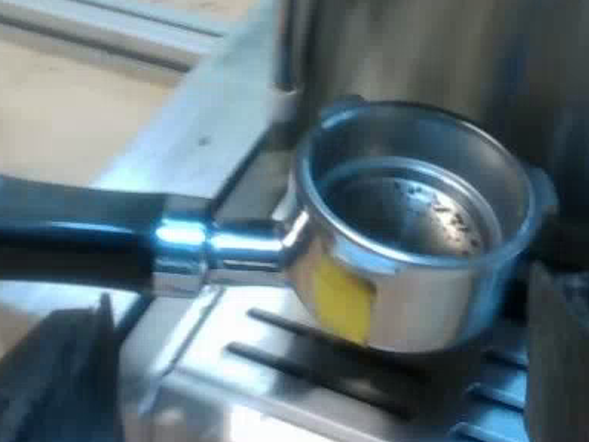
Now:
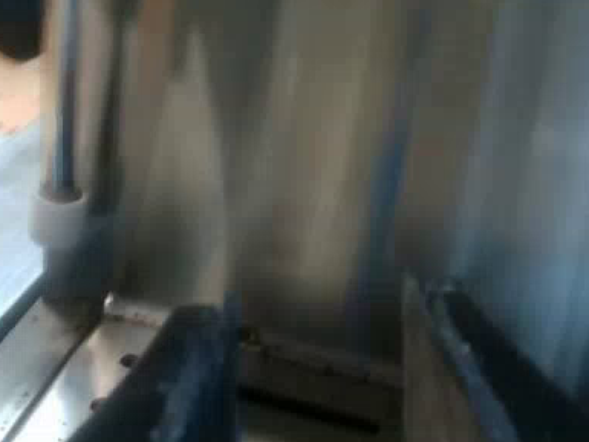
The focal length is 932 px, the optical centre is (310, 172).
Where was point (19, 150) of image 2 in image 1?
[241, 38]
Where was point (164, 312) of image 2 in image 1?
[346, 163]
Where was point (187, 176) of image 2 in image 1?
[364, 75]
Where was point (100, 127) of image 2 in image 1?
[307, 43]
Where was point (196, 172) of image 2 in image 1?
[370, 72]
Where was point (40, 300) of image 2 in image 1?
[264, 151]
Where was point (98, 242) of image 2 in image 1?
[304, 116]
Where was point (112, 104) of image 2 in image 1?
[315, 28]
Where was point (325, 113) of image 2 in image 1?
[458, 38]
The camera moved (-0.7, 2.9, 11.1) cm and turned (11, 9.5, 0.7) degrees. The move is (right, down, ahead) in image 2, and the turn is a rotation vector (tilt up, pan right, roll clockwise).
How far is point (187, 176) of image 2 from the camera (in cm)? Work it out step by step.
In image 1: (364, 75)
Lens distortion: small
Without the rotation = (364, 75) rotated by (-11, -9.5, -0.7) degrees = (208, 255)
Shift in y = 255 - 176 = 79 px
Pixels from centre = 255 - 172 = 83 px
Depth = (focal length · move down - pixels from centre · move ahead) / shift = (932 · 2.9 - 83 · 11.1) / 79 = (2702.8 - 921.3) / 79 = 1781.5 / 79 = 22.6 cm
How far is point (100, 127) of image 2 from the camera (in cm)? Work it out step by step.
In image 1: (307, 43)
Lens distortion: small
Without the rotation = (307, 43) rotated by (-11, -9.5, -0.7) degrees = (151, 224)
Shift in y = 224 - 127 = 97 px
Pixels from centre = 224 - 172 = 52 px
Depth = (focal length · move down - pixels from centre · move ahead) / shift = (932 · 2.9 - 52 · 11.1) / 97 = (2702.8 - 577.2) / 97 = 2125.6 / 97 = 21.9 cm
